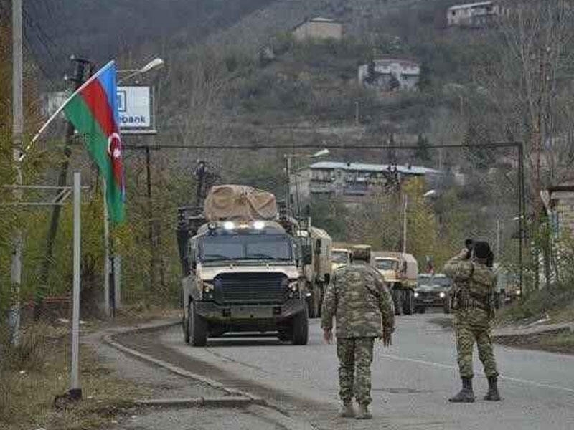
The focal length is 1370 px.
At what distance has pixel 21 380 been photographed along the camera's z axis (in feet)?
55.7

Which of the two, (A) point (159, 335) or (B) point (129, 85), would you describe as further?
(B) point (129, 85)

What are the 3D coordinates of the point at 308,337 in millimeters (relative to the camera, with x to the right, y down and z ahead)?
(516, 2902, 32219)

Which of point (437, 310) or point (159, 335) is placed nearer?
point (159, 335)

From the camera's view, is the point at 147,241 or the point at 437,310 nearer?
the point at 147,241

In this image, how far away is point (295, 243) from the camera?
98.9 ft

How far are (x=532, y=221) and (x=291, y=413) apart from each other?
112ft

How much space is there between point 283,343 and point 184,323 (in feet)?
8.56

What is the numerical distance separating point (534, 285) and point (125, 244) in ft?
43.8

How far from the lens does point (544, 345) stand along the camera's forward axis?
28.8m

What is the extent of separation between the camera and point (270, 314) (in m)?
28.7

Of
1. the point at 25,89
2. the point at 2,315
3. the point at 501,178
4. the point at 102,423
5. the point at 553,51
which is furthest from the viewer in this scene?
the point at 501,178

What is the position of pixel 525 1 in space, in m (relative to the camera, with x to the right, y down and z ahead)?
(9.61, -8.62, 55.00)

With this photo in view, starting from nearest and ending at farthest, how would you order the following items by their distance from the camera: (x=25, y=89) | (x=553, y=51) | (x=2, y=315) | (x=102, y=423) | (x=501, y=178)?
(x=102, y=423), (x=2, y=315), (x=25, y=89), (x=553, y=51), (x=501, y=178)

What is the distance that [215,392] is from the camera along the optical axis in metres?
16.2

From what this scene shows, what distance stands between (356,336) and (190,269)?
16.7m

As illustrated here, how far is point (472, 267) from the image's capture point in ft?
52.6

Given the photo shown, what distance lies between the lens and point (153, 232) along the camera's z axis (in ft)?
182

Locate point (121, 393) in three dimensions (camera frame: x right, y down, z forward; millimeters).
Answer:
(-1941, 2101, 16031)

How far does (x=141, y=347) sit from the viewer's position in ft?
93.2

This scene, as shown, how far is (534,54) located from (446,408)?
128ft

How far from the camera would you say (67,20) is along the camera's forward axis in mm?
23531

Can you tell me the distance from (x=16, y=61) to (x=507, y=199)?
49.8 metres
